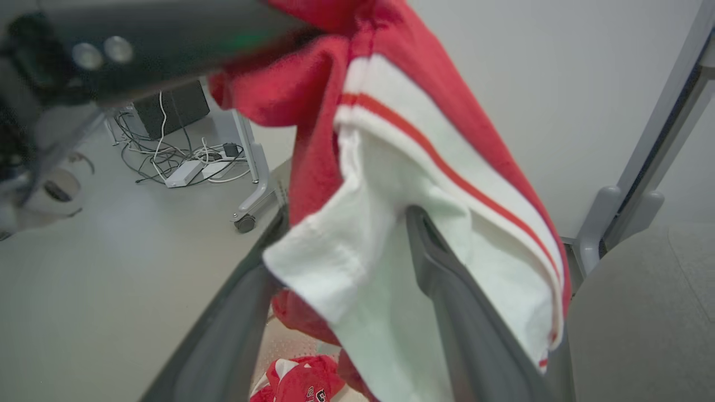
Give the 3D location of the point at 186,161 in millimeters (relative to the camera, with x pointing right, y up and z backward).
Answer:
(-834, 188, -1334)

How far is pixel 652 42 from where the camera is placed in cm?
42.0

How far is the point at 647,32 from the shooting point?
41.5 centimetres

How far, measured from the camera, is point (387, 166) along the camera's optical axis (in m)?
0.087

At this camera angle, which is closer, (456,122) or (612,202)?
(456,122)

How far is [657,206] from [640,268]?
0.369 m

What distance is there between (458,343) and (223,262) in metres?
0.849

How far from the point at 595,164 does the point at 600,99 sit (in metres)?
0.140

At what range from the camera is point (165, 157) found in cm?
142.3

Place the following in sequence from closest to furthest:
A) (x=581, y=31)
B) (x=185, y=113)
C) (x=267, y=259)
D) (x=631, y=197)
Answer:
1. (x=267, y=259)
2. (x=581, y=31)
3. (x=631, y=197)
4. (x=185, y=113)

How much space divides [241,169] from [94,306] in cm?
73.4

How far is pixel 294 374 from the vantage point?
1.337 feet

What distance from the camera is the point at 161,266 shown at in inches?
31.15

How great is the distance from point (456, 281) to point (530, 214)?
52mm

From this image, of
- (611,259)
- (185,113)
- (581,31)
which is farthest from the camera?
(185,113)

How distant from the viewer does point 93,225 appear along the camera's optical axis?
3.230 ft

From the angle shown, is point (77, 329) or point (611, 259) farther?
point (77, 329)

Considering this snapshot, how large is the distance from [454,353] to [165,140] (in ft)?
6.536

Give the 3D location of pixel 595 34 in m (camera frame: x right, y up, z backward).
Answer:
(0.416, 0.285, -0.447)

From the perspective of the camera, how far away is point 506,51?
1.678 feet

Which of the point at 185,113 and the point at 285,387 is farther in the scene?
the point at 185,113

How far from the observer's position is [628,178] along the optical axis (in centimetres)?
54.9

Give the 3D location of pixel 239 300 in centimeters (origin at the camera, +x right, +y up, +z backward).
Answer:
(-2.9, -2.5, -6.8)
